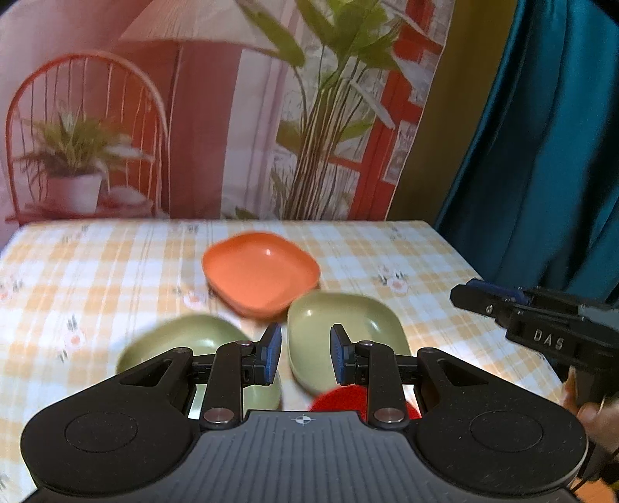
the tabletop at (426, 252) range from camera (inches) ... 20.8
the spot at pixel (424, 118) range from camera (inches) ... 21.8
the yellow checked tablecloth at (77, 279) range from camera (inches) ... 12.1
